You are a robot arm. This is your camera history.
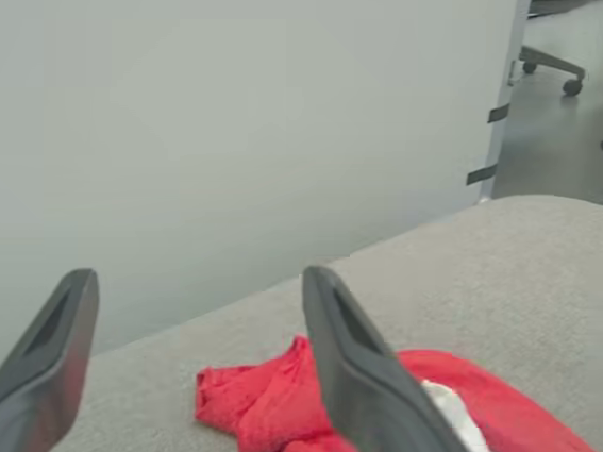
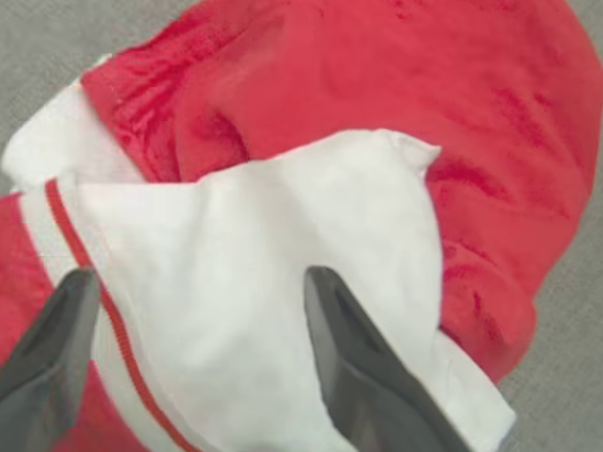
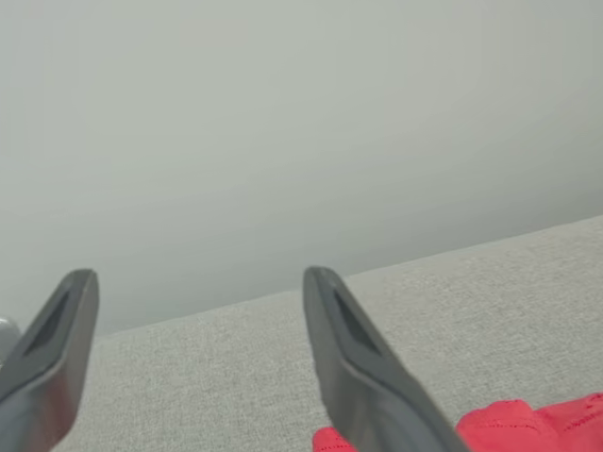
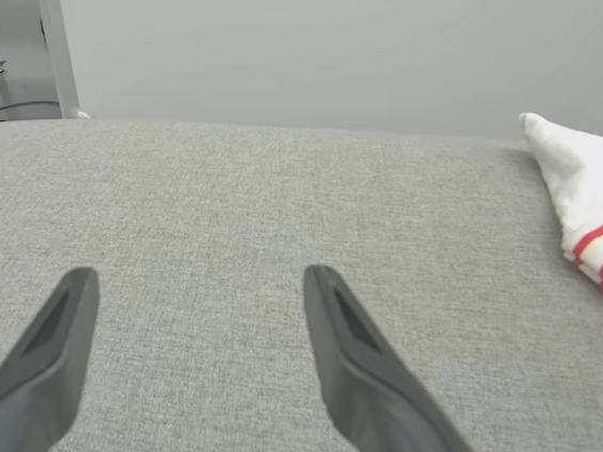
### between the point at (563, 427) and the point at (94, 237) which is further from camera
the point at (94, 237)

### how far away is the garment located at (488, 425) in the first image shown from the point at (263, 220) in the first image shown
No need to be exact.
roughly 40 centimeters

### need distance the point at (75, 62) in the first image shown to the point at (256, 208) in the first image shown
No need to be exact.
roughly 27 centimeters

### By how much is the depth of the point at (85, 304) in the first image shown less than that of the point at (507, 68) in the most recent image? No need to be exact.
48 centimeters

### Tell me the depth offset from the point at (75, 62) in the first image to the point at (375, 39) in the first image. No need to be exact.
roughly 18 centimeters

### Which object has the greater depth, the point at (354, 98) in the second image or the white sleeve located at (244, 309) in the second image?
the point at (354, 98) in the second image

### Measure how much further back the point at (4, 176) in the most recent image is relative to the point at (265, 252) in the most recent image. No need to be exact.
roughly 5 centimeters

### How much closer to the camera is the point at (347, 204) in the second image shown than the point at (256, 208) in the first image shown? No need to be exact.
49 centimeters

